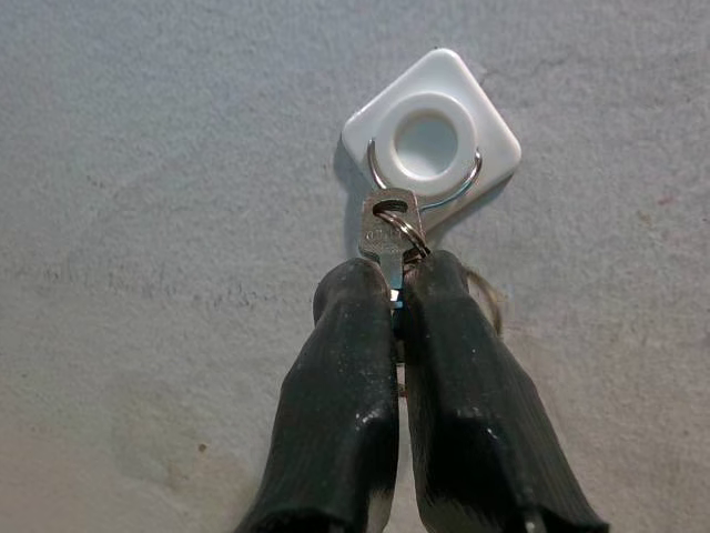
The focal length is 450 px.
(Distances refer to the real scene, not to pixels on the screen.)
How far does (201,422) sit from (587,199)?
164mm

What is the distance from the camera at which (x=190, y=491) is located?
19.5 cm

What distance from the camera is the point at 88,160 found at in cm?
17.3

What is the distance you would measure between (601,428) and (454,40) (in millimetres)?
120

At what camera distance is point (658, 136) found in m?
0.114

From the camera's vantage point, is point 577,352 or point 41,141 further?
point 41,141

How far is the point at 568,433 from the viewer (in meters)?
0.137

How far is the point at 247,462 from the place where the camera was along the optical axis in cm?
18.2

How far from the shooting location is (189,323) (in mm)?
176

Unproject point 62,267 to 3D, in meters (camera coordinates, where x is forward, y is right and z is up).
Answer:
(0.189, -0.124, -0.003)

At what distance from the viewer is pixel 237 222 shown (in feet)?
0.521

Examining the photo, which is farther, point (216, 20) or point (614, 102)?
point (216, 20)

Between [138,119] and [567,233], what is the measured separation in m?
0.149

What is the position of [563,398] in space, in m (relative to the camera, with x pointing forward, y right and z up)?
(0.136, 0.062, -0.042)

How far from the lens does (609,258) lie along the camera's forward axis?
0.124 m

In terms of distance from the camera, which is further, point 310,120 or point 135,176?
point 135,176

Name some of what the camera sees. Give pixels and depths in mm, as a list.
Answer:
- white hook (432, 138): 127 mm
- key (387, 228): 118 mm

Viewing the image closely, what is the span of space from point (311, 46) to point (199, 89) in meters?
0.043
